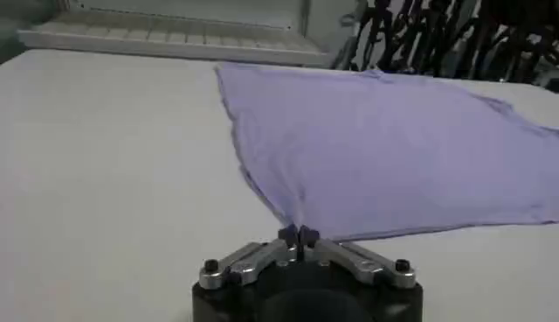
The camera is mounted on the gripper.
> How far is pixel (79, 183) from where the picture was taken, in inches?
9.1 in
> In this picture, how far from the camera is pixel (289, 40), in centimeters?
95.1 cm
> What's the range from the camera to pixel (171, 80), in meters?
0.416 m
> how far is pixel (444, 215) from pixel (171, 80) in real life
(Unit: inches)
15.0 in
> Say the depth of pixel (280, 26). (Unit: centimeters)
108.0 cm
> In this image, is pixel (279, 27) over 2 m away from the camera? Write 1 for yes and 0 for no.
0
